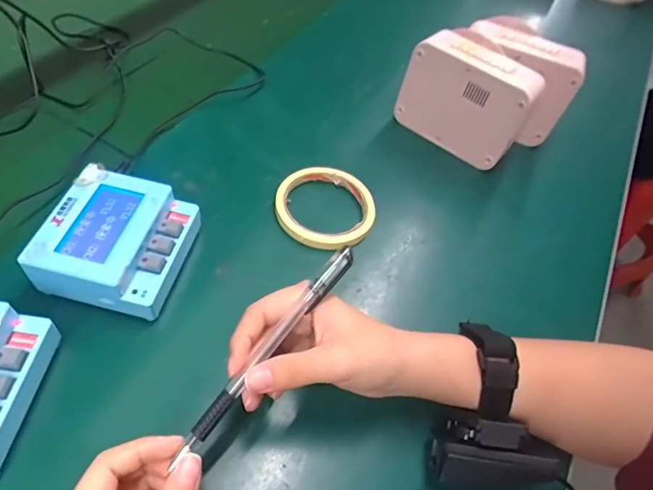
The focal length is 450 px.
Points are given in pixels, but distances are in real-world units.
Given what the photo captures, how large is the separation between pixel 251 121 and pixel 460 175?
9.17 inches

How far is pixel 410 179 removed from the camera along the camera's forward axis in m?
0.488

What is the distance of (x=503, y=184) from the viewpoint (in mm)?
502

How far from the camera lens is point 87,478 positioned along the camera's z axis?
21.6 centimetres

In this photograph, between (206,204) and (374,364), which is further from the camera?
(206,204)

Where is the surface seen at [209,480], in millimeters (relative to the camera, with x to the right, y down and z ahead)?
(-75, 150, 283)

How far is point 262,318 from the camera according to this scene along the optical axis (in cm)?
26.6

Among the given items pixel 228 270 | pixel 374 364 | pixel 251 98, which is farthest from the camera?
pixel 251 98

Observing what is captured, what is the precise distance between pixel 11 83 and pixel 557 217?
2.011 feet

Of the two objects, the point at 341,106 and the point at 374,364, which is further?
the point at 341,106

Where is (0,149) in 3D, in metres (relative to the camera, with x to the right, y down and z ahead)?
(-0.339, -0.099, 0.445)

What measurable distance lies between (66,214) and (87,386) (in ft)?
0.421

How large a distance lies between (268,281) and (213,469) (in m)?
0.145

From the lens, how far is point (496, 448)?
278 mm

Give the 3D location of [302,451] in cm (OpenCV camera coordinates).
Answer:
(-1.7, 14.0, 30.5)

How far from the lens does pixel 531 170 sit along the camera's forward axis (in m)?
0.521

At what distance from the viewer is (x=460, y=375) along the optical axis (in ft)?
0.940

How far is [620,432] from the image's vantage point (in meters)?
0.304

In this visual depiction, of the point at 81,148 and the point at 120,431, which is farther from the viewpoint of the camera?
the point at 81,148

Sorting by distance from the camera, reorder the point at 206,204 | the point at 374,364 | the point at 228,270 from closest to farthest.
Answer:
the point at 374,364
the point at 228,270
the point at 206,204

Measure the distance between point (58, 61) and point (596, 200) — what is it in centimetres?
64.8

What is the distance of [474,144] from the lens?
479 millimetres

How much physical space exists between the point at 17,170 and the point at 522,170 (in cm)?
54.1
